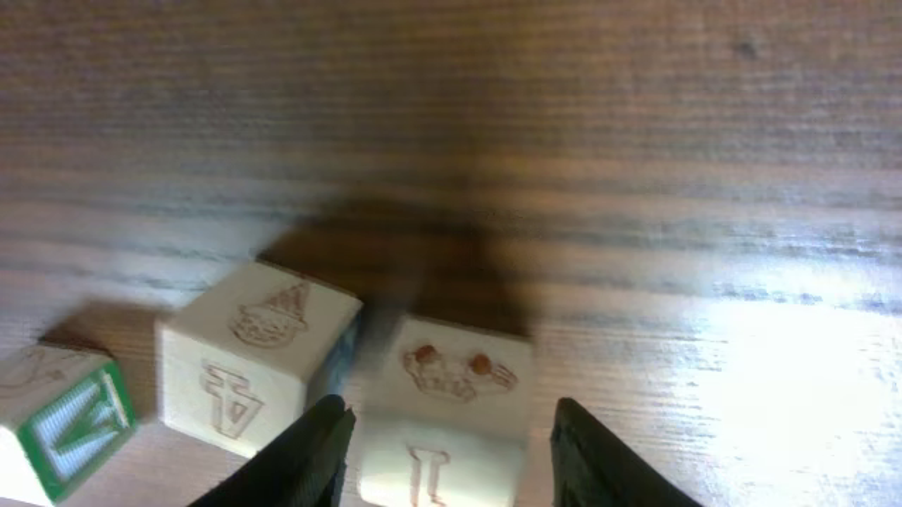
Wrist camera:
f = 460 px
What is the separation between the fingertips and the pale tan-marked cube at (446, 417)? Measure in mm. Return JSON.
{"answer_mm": 14}
